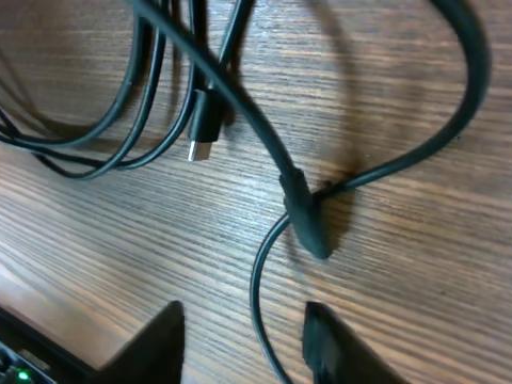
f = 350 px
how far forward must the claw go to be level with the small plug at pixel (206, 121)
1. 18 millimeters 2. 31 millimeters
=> 2
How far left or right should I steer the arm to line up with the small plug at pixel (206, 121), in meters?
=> left by 0.013 meters
